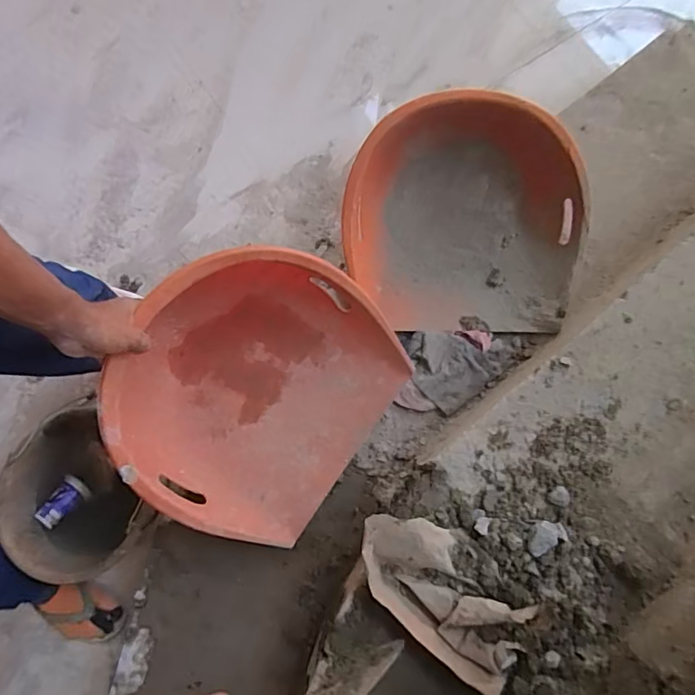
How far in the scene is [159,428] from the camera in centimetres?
78.1

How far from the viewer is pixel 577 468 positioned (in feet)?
2.523

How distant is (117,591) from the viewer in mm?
998

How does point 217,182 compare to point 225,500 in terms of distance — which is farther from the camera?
point 217,182

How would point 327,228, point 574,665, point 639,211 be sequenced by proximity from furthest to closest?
point 327,228
point 639,211
point 574,665

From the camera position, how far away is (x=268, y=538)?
81.5 cm

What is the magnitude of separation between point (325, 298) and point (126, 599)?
0.714 m

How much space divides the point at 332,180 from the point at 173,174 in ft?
1.264

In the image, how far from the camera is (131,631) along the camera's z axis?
2.848ft

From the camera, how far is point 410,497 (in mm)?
773

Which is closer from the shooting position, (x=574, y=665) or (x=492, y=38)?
(x=574, y=665)

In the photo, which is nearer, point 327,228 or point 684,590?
point 684,590

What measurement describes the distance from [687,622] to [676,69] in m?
1.062

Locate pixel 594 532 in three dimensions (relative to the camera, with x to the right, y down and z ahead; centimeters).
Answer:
(36.1, 27.0, 74.7)

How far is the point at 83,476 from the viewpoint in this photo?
3.159ft

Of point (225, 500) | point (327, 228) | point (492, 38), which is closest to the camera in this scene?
point (225, 500)

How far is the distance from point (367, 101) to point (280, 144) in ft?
0.773

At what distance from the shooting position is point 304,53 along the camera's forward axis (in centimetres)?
135.5

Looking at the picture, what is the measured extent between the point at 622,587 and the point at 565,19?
51.88 inches

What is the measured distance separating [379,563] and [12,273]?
0.577 meters

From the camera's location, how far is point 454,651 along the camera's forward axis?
2.212ft

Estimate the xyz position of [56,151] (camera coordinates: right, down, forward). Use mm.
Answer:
(-708, -477, 1245)

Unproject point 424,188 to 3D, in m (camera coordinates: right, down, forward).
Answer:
(0.150, -0.311, 1.003)
